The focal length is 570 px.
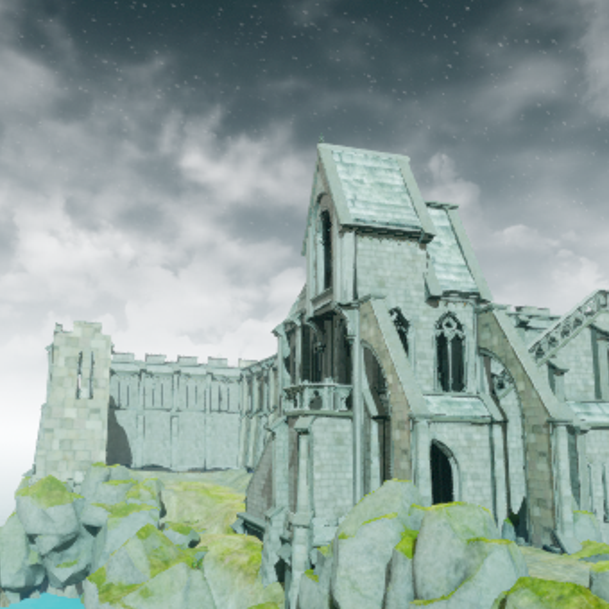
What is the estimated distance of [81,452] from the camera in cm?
4382

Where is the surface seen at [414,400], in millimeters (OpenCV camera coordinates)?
(4503, 4209, 24902)

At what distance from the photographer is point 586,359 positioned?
3567 centimetres

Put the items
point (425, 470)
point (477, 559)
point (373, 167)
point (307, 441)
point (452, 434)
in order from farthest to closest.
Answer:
point (373, 167) > point (452, 434) > point (307, 441) > point (425, 470) > point (477, 559)

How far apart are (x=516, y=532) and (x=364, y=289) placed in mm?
13954

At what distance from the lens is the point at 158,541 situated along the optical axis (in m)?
28.1

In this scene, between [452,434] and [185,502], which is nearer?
[452,434]

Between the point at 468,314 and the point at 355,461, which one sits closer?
the point at 355,461

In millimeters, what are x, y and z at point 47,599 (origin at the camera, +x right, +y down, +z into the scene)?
(-19197, 22154, 38855)

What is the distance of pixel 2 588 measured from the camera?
37.2 meters

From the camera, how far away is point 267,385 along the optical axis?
5673cm

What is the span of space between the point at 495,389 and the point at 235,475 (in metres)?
31.7

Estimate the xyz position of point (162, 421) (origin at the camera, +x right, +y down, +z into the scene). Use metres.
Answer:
(-15.59, 12.96, 59.78)

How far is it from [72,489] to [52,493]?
2389mm

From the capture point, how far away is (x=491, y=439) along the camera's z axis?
30291 mm

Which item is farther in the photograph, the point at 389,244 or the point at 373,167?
the point at 373,167

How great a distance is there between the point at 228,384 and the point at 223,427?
487cm

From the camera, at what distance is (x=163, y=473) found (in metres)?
56.2

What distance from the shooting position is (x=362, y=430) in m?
28.4

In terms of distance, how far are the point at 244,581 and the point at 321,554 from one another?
22.2 ft

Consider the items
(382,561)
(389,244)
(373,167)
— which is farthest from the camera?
(373,167)

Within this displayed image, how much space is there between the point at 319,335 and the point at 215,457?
3321cm

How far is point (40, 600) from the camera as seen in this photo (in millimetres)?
38315
